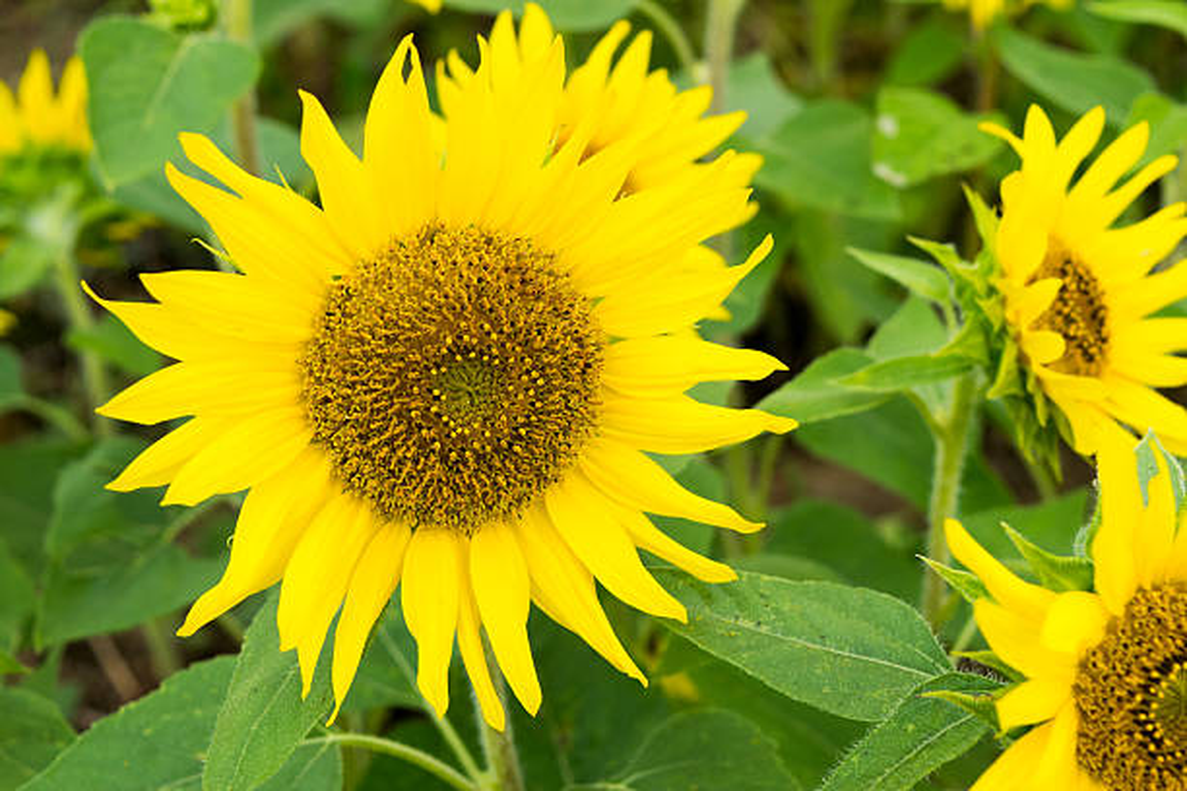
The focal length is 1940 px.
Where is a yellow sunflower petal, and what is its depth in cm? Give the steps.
Pixel: (365, 603)
Edge pixels: (326, 724), (394, 524)
Apparent span = sqrt((394 - 326)^2 + (724 - 524)^2) = 211 px
Actual span: about 5.8 cm
Depth = focal length * actual span / apparent span = 1940 * 5.8 / 211 = 53.3 cm
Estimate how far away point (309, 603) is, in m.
0.518
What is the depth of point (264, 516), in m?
0.522
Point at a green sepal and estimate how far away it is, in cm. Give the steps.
Pixel: (1052, 565)
Edge pixels: (1001, 528), (1090, 588)
Apparent span = sqrt((1090 - 1001)^2 + (588 - 528)^2) = 107 px
Actual span: about 2.8 cm
Depth = focal length * actual span / apparent span = 1940 * 2.8 / 107 = 50.8 cm
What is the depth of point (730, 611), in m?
0.545
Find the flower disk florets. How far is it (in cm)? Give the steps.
Pixel: (452, 379)
Edge pixels: (367, 499), (542, 254)
Apparent span = sqrt((542 - 367)^2 + (499 - 254)^2) = 301 px
Actual span: about 8.4 cm
Depth = focal length * actual span / apparent span = 1940 * 8.4 / 301 = 54.1 cm
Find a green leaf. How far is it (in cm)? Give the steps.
Pixel: (813, 638)
Edge pixels: (658, 576), (949, 669)
Apparent span = sqrt((949 - 658)^2 + (669 - 576)^2) = 305 px
Actual span: about 8.6 cm
Depth = focal length * actual span / apparent span = 1940 * 8.6 / 305 = 54.7 cm
